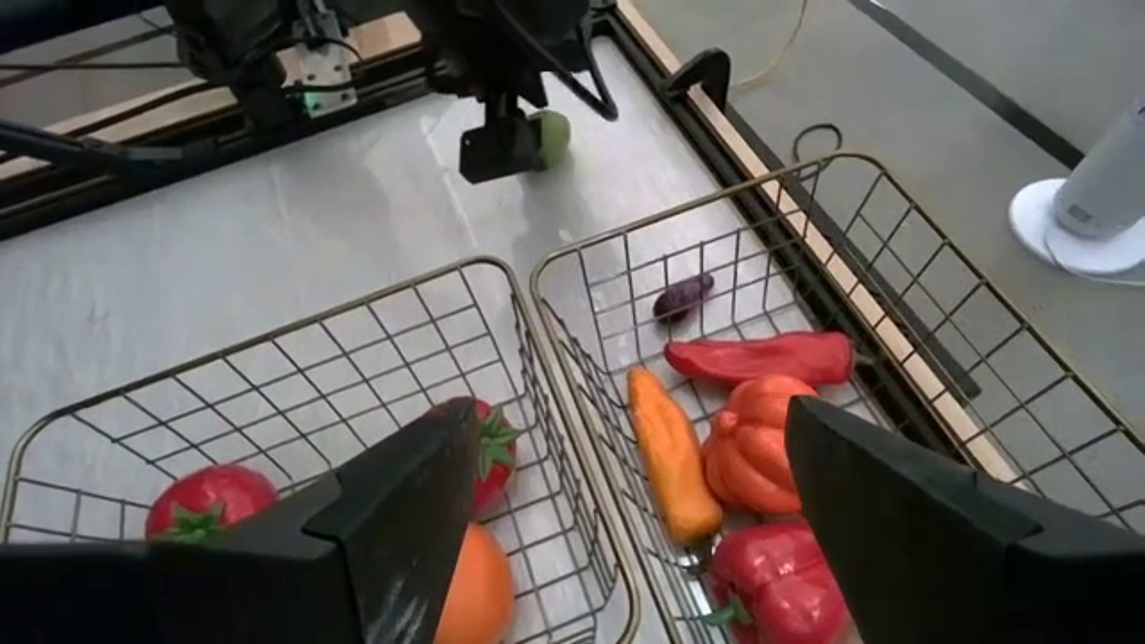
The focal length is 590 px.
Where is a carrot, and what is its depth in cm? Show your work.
Location: (689, 508)
Edge pixels: (643, 368), (699, 538)
Apparent size = √((699 − 643)² + (538 − 368)²) = 179 px
Actual size ≈ 11.6 cm
Distance from the camera = focal length × actual size ÷ apparent size = 590 × 11.6 ÷ 179 = 38.2 cm
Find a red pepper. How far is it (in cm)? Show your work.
Location: (809, 356)
Edge pixels: (666, 358), (854, 358)
Apparent size = 854 − 666 = 188 px
Actual size ≈ 12.1 cm
Distance from the camera = focal length × actual size ÷ apparent size = 590 × 12.1 ÷ 188 = 38.0 cm
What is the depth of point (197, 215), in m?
0.579
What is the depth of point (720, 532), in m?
0.356
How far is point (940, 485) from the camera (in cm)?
7.1
